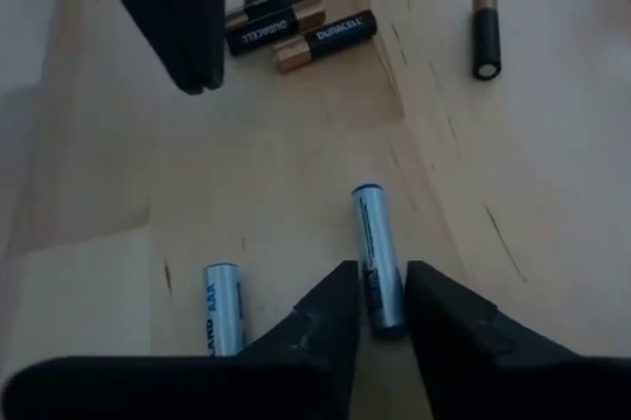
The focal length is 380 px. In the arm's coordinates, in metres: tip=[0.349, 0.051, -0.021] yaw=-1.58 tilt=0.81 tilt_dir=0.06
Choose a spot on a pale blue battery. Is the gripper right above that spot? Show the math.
Pale blue battery: pixel (376, 259)
Spot straight below the gripper: (379, 277)
Offset right in the image ≈ -0.001 m
Offset up in the image ≈ 0.002 m
Image right, in the arm's axes = (cos(yaw), sin(yaw)) = (cos(-1.58), sin(-1.58)) = (-0.009, -1.000)
Image up, in the arm's axes = (-sin(yaw), cos(yaw)) = (1.000, -0.009)
Move = offset right * image right + offset up * image up = -0.001 * (-0.009, -1.000) + 0.002 * (1.000, -0.009) = (0.002, 0.001) m
Goal = tip + move = (0.349, 0.051) + (0.002, 0.001) = (0.351, 0.052) m
Length of the move = sqrt(0.002^2 + 0.001^2) = 0.002 m
Lined up (within 0.02 m)? 0.002 < 0.02, so yes
